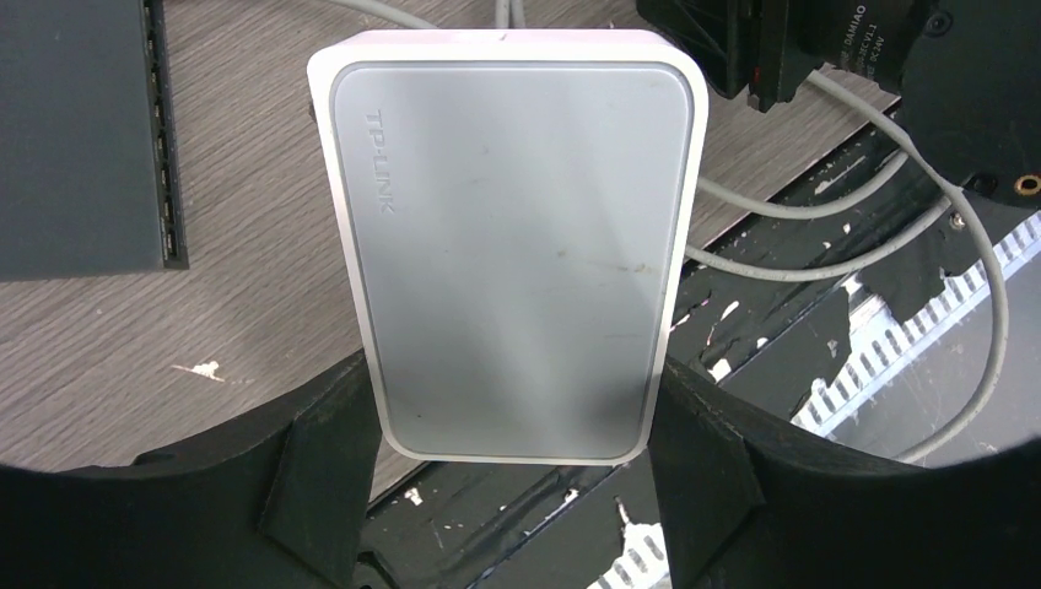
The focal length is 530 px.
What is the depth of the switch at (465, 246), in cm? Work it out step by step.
Real span ≈ 6.9 cm
Edges: (342, 245), (686, 248)
Apparent span = sqrt((686 - 342)^2 + (248 - 245)^2) = 344 px
Distance = focal length * real span / apparent span = 530 * 6.9 / 344 = 10.6 cm
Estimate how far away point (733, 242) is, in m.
0.296
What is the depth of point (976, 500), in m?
0.042
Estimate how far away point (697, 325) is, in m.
0.292
